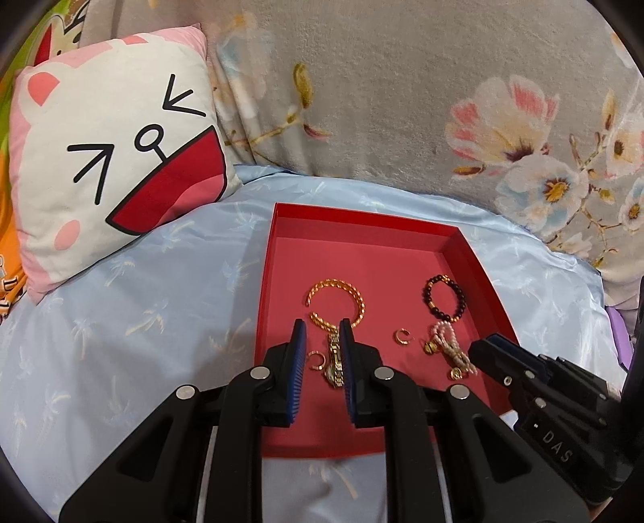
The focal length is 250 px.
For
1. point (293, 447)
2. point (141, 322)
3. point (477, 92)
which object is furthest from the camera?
point (477, 92)

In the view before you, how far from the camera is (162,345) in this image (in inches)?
6.91

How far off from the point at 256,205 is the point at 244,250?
68mm

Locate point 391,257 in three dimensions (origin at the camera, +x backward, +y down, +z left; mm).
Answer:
(-305, -5, -88)

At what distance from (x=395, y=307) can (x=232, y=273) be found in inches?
6.92

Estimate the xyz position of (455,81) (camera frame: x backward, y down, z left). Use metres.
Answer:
(-0.232, -0.243, -0.180)

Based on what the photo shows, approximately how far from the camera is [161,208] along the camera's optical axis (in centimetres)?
25.2

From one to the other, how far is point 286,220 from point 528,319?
0.37m

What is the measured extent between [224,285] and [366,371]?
0.19 meters

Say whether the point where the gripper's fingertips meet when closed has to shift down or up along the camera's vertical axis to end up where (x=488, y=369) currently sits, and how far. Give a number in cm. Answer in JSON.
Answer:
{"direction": "down", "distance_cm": 3.2}

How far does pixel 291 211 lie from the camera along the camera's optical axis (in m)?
0.27

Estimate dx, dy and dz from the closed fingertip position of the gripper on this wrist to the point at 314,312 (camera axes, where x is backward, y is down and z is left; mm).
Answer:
(-100, 13, 7)

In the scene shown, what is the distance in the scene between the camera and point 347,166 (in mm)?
385

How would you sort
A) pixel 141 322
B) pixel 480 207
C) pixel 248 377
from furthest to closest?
pixel 480 207 → pixel 141 322 → pixel 248 377

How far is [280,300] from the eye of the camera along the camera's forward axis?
234 mm

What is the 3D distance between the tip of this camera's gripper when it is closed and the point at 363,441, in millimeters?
112

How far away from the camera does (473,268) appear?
0.26 meters

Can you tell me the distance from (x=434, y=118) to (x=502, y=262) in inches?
9.59

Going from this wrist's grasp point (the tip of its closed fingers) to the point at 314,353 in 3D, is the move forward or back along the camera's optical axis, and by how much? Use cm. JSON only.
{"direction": "forward", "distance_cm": 6.9}

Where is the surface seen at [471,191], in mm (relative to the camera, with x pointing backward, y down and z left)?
(-369, -123, -264)

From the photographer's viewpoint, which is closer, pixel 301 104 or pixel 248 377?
pixel 248 377

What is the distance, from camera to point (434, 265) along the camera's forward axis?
1.014 feet

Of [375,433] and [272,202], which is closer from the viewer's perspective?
[375,433]

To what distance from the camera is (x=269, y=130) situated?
14.08 inches

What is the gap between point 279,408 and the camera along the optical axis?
62 millimetres

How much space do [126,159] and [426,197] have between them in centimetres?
42.6
